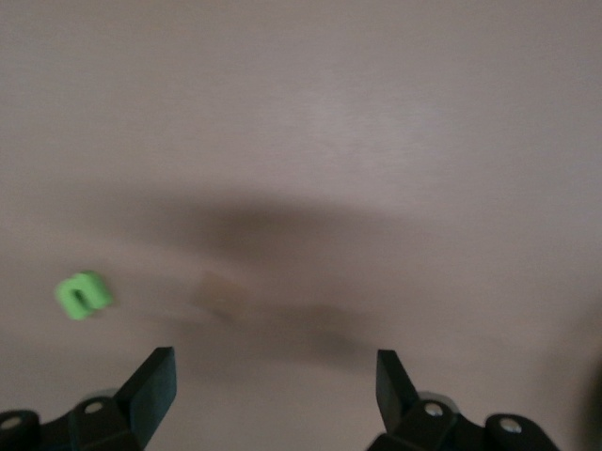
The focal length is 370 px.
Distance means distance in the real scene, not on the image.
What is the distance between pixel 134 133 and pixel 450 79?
0.183m

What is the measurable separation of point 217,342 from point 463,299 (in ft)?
0.500

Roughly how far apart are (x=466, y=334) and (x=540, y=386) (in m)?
0.058

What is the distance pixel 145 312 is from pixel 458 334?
19.3cm

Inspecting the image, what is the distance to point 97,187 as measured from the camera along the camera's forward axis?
214mm

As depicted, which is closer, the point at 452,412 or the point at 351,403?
the point at 452,412

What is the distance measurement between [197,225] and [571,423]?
262mm

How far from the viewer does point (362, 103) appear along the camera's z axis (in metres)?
0.205

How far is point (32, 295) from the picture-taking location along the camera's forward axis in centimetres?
22.4

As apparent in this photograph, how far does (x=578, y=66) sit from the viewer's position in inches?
7.89

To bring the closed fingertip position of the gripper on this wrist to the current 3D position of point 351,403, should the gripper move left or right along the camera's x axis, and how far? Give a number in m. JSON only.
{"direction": "right", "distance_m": 0.041}

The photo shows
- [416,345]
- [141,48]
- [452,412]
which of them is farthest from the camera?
[416,345]

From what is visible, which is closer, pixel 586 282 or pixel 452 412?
pixel 452 412

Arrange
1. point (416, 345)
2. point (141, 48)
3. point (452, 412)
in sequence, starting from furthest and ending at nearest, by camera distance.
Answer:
point (416, 345), point (141, 48), point (452, 412)

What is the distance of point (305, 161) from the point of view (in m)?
0.210

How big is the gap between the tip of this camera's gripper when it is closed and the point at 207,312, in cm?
7.7

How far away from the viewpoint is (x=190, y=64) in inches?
8.02

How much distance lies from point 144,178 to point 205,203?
3.9cm

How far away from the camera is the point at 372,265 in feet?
0.713

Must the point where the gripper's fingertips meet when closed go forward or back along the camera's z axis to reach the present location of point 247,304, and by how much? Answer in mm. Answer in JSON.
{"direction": "forward", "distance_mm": 58}

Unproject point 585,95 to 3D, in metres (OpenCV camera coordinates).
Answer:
(0.158, -0.074, 0.202)

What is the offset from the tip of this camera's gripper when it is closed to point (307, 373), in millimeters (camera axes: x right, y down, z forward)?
(13, 32, 63)

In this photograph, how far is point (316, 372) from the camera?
0.227 metres

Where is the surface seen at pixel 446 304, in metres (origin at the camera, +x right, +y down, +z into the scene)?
(0.087, 0.047, 0.220)

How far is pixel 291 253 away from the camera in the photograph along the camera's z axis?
8.54 inches

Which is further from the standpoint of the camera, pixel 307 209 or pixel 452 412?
pixel 307 209

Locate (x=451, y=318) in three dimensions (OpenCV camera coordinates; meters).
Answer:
(0.090, 0.056, 0.221)
